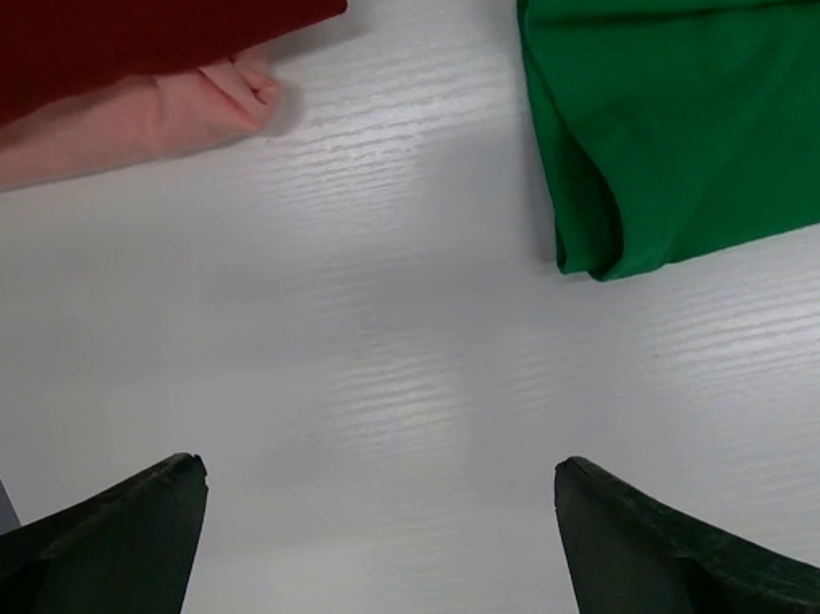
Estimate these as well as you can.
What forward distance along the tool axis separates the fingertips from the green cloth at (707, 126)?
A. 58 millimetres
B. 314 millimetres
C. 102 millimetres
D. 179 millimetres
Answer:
C
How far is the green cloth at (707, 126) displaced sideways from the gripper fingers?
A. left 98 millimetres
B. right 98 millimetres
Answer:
B
